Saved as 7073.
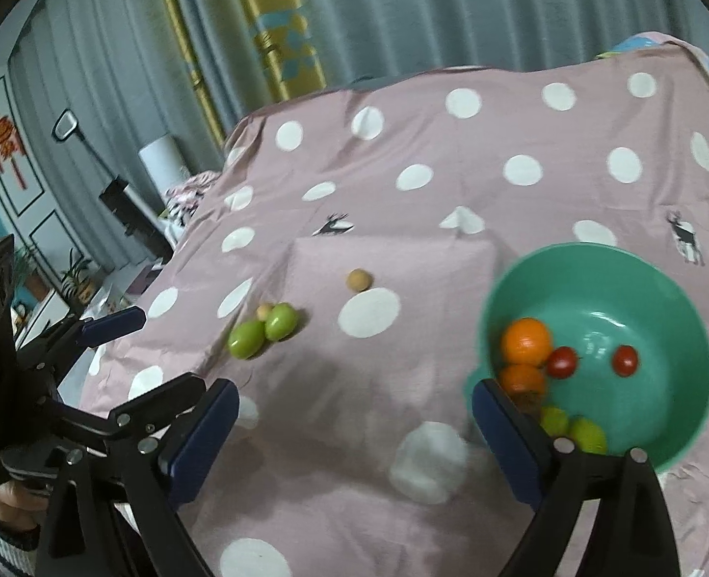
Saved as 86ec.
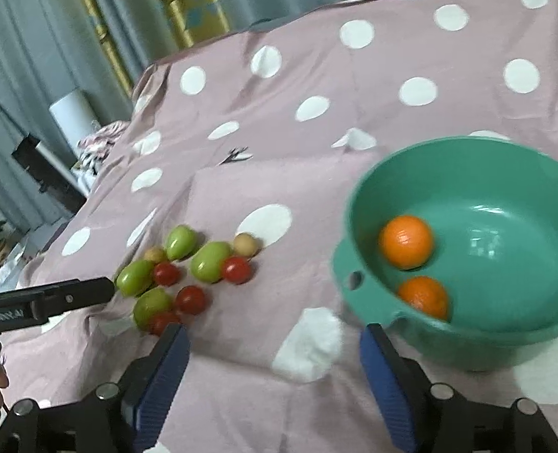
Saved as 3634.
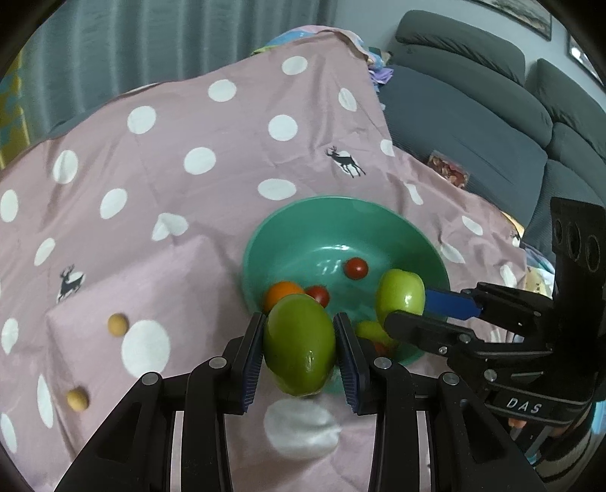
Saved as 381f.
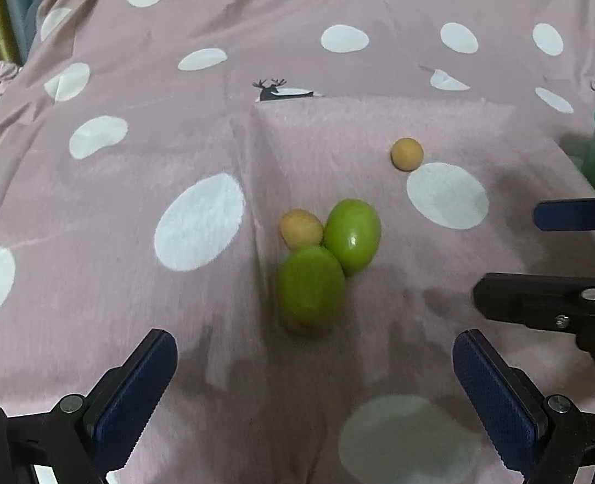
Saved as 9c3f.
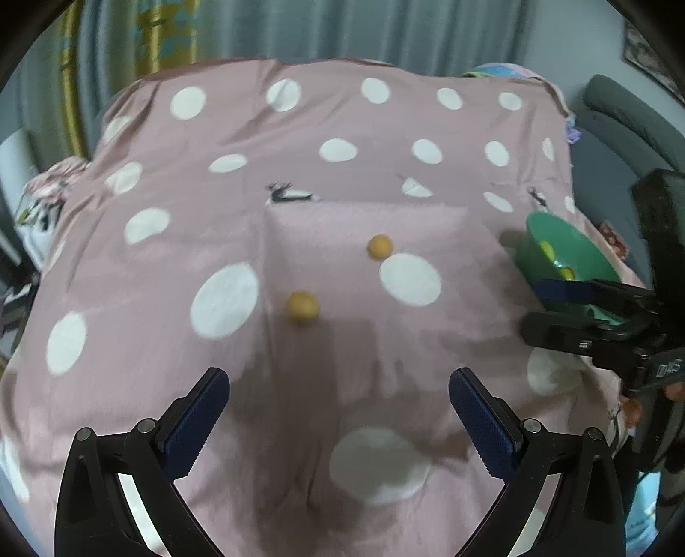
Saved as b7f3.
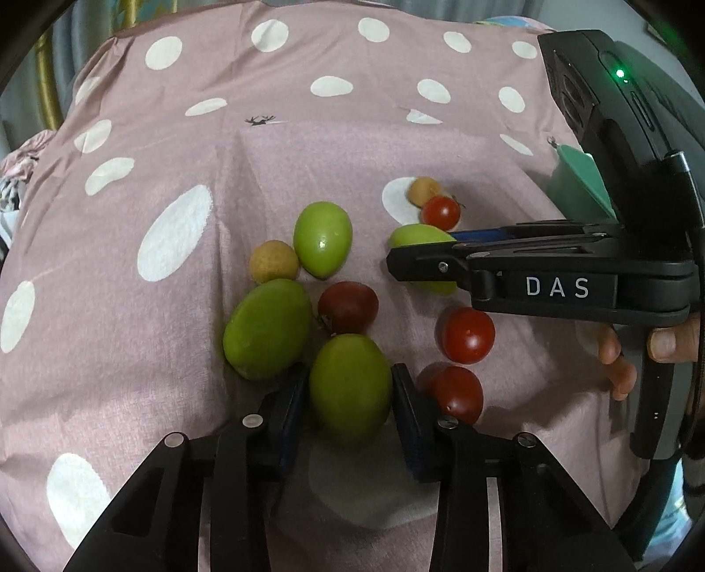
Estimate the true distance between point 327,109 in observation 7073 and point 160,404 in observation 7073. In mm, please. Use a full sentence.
Point 327,109 in observation 7073 and point 160,404 in observation 7073 sit about 637 mm from each other.
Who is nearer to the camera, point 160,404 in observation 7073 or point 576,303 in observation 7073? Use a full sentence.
Between point 160,404 in observation 7073 and point 576,303 in observation 7073, the one more in the foreground is point 160,404 in observation 7073.
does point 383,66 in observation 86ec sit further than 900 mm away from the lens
Nope.
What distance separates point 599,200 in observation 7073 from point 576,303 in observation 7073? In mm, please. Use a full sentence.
From point 599,200 in observation 7073 to point 576,303 in observation 7073 it is 264 mm.
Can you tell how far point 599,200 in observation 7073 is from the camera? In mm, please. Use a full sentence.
Point 599,200 in observation 7073 lies at roughly 349 mm from the camera.
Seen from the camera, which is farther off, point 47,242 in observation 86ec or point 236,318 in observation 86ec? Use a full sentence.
Between point 47,242 in observation 86ec and point 236,318 in observation 86ec, the one lying at greater depth is point 47,242 in observation 86ec.
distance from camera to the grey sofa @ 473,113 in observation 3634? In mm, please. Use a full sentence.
Seen from the camera, the grey sofa @ 473,113 in observation 3634 lies at a depth of 480 mm.
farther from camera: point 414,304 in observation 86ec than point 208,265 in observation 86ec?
Nope.
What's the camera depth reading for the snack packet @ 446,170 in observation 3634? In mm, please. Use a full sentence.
The snack packet @ 446,170 in observation 3634 lies at roughly 496 mm from the camera.
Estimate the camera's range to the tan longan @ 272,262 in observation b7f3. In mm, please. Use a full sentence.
The tan longan @ 272,262 in observation b7f3 lies at roughly 131 mm from the camera.
